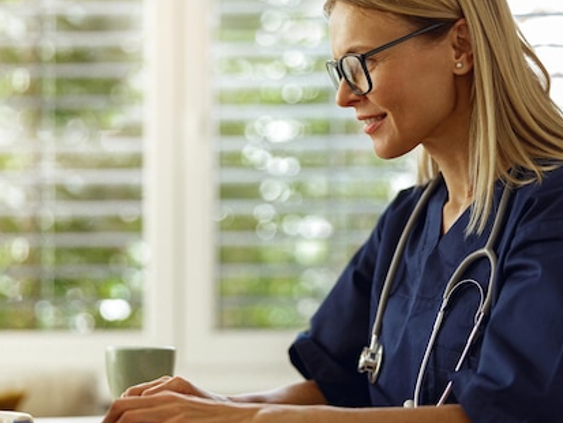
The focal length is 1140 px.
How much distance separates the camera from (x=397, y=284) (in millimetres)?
1584

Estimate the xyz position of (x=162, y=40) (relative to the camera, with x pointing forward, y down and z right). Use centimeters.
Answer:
(308, -46, -32)

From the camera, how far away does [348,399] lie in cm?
167

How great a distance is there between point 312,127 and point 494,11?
1623mm

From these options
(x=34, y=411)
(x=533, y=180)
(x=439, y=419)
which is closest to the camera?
(x=439, y=419)

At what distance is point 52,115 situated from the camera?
313 cm

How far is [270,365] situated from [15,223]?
791mm

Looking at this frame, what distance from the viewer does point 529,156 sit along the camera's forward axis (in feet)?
4.56

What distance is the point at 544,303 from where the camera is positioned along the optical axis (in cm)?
115

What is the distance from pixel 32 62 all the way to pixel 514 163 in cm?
204

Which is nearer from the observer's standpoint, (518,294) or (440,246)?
(518,294)

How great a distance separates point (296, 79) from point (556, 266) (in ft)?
6.41

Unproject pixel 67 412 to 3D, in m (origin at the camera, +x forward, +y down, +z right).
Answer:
(2.80, 0.49, -0.52)

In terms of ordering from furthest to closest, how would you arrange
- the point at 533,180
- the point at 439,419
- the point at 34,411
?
the point at 34,411
the point at 533,180
the point at 439,419

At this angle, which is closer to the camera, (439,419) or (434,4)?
(439,419)

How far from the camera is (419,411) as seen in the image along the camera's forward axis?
3.64ft

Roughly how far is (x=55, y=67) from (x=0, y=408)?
953mm

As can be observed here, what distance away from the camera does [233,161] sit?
3072 mm

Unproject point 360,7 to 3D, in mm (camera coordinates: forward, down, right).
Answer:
(1473, -264, 102)

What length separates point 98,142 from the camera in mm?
3112

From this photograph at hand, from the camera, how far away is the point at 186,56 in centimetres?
309

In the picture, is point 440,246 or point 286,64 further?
point 286,64

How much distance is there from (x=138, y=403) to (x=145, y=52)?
6.92 ft
